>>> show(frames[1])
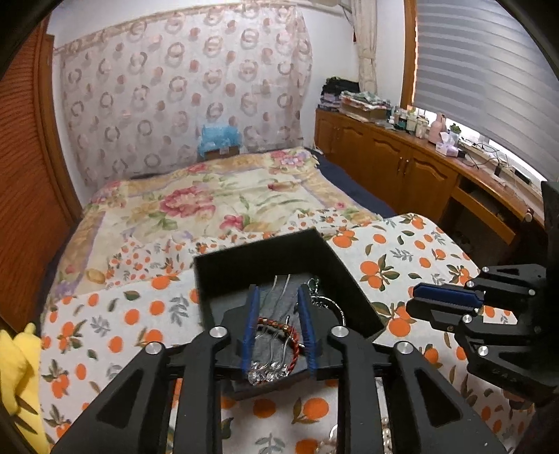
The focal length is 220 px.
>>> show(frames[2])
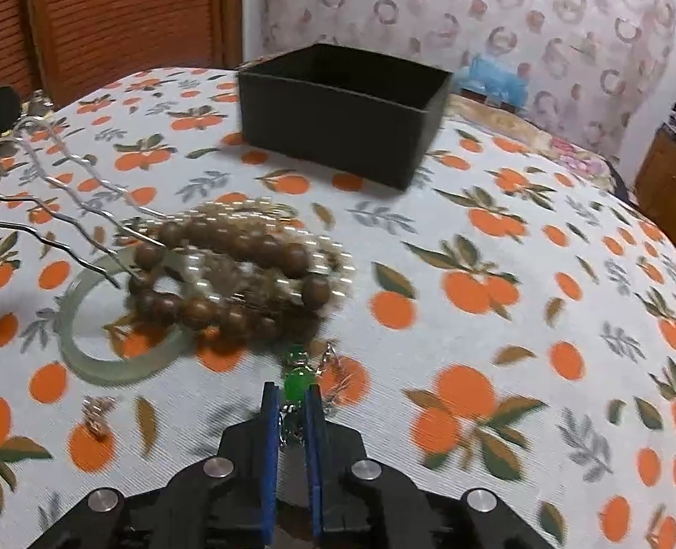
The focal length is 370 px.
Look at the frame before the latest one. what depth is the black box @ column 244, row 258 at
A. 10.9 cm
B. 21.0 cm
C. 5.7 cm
B
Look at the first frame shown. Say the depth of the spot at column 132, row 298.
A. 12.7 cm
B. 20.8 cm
B
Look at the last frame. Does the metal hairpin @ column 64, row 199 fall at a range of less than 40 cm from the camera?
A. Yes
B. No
A
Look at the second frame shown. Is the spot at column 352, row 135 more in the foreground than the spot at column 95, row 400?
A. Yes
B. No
B
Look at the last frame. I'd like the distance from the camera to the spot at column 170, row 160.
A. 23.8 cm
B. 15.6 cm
A
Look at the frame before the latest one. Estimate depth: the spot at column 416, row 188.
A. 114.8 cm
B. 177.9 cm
A
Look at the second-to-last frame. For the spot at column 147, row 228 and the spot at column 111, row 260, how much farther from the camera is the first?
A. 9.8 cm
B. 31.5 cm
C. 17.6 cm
C
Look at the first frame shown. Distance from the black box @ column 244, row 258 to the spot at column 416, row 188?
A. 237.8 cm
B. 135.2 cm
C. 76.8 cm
B
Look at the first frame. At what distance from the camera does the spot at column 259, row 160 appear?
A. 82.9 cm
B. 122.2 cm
B
